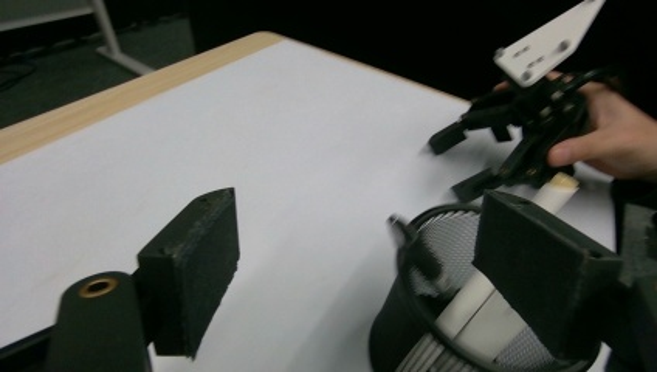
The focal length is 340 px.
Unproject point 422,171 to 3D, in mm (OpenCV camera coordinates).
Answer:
(99, -16, 357)

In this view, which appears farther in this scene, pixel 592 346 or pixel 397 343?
pixel 397 343

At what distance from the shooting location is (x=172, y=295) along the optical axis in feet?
0.21

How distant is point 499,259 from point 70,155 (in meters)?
0.39

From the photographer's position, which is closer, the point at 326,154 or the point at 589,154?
the point at 589,154

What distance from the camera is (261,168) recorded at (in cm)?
33.8

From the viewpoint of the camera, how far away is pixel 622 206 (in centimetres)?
34.2

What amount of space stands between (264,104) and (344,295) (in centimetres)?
27.1

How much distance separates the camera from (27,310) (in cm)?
21.9

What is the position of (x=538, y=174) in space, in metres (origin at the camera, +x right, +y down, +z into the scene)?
(0.183, -0.010, 0.291)

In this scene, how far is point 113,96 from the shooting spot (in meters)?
0.45

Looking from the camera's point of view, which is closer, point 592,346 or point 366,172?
point 592,346

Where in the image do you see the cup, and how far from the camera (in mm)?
[402,332], 162 mm

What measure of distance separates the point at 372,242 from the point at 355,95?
0.809 ft

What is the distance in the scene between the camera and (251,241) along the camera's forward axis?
274mm

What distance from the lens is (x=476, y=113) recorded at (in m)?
0.35

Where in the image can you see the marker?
(471,309)

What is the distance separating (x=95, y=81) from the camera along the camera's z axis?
179.7 cm

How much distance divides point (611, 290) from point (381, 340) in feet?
0.50
